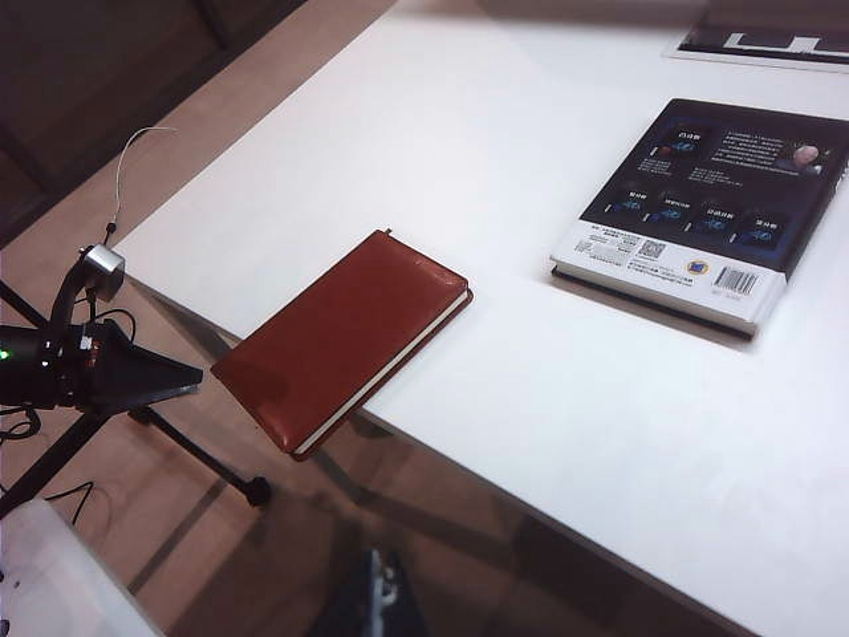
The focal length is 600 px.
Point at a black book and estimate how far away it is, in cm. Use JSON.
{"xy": [710, 199], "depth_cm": 52.6}
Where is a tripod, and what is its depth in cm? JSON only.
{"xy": [207, 458], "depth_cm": 138.5}
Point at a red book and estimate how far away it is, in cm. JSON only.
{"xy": [348, 340], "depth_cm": 54.7}
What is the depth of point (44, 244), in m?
2.454
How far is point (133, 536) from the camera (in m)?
1.431
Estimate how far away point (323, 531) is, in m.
1.296
